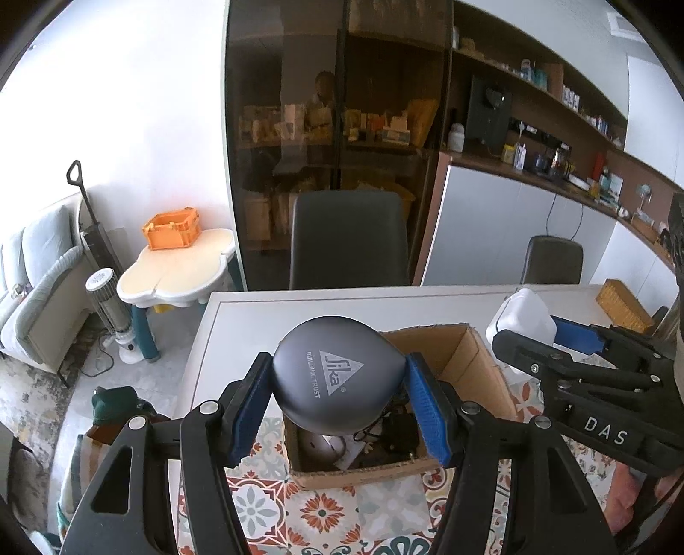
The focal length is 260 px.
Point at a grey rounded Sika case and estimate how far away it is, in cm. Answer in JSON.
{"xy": [337, 376], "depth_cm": 10.2}
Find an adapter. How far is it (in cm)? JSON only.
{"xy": [519, 318], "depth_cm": 12.1}
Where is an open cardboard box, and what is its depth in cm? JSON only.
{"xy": [475, 363], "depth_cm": 28.7}
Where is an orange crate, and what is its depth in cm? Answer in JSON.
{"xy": [172, 228], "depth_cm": 108.3}
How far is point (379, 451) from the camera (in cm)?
29.4
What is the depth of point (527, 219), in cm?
97.4
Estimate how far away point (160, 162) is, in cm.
105.9
